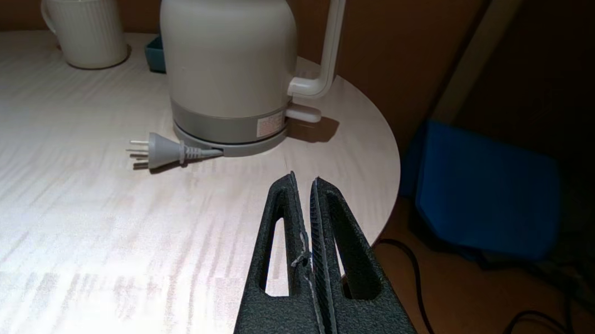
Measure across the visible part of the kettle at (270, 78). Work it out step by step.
Real size ≈ 16.7 cm
Endpoints: (168, 78), (333, 78)
Apparent size = 333 − 168 = 165 px
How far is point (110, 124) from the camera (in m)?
0.419
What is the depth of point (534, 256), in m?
0.642
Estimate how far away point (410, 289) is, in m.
0.620
